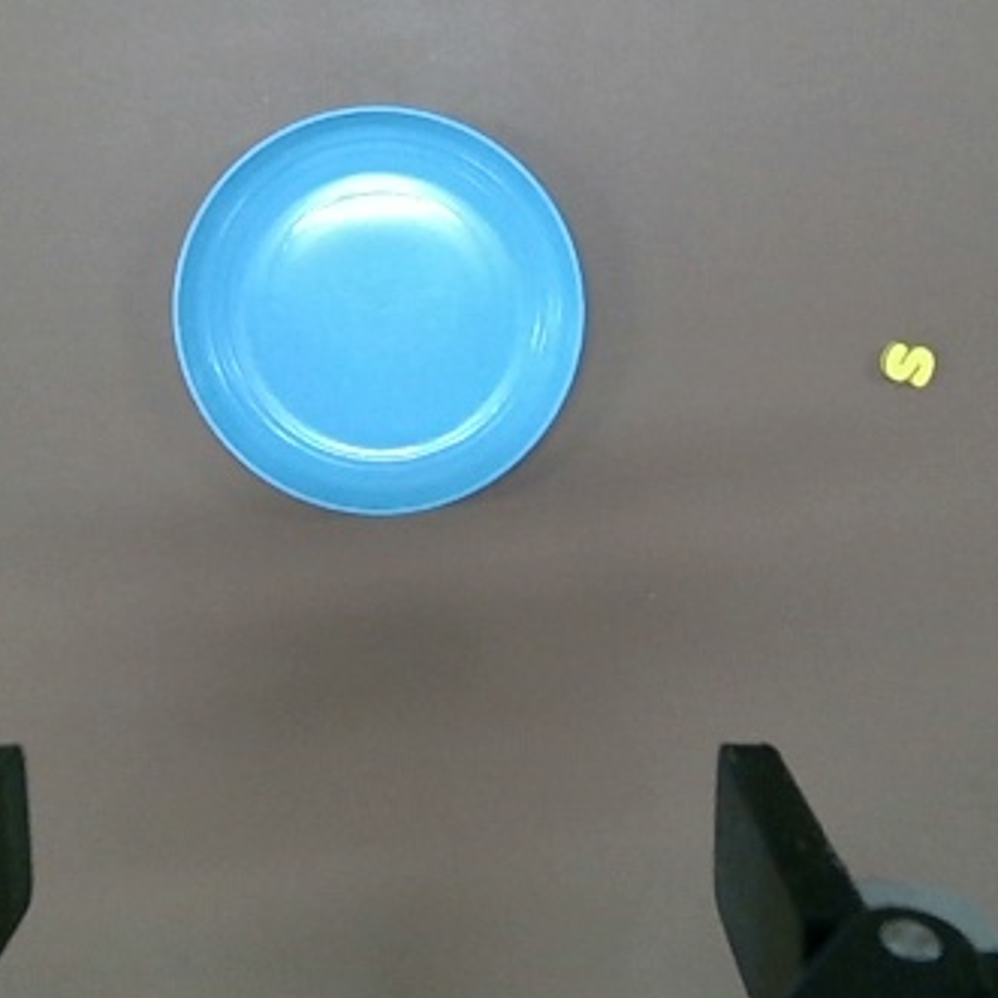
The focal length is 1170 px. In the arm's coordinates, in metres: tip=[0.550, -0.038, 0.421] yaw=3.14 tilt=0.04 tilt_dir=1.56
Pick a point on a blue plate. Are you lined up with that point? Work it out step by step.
Blue plate: pixel (375, 293)
Where the gripper would land: (430, 348)
Gap right in the image ≈ -0.027 m
Gap up in the image ≈ 0.028 m
Image right, in the arm's axes = (cos(yaw), sin(yaw)) = (cos(3.14), sin(3.14)) = (-1.000, 0.002)
Image up, in the arm's axes = (-sin(yaw), cos(yaw)) = (-0.002, -1.000)
Move = gap right × image right + gap up × image up = -0.027 × (-1.000, 0.002) + 0.028 × (-0.002, -1.000) = (0.027, -0.028) m
New position = tip + move = (0.550, -0.038) + (0.027, -0.028) = (0.577, -0.066) m
Distance to move = √(0.027² + (-0.028)²) = 0.039 m
Lined up (within 0.02 m)? 0.039 ≥ 0.02, so no
